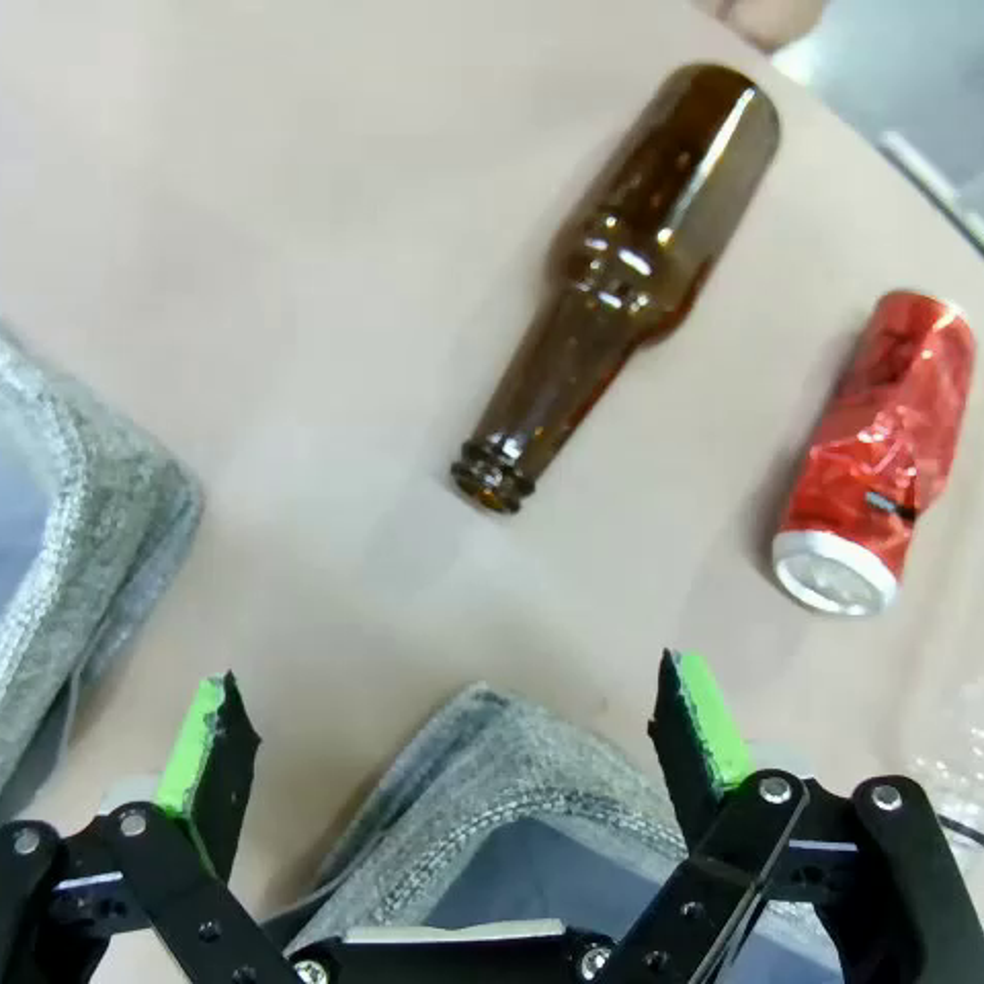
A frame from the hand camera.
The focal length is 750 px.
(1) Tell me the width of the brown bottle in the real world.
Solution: approximately 0.045 meters
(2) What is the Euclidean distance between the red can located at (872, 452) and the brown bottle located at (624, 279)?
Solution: approximately 0.109 meters
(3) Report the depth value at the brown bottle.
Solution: approximately 0.226 meters
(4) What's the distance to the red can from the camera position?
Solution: approximately 0.233 meters
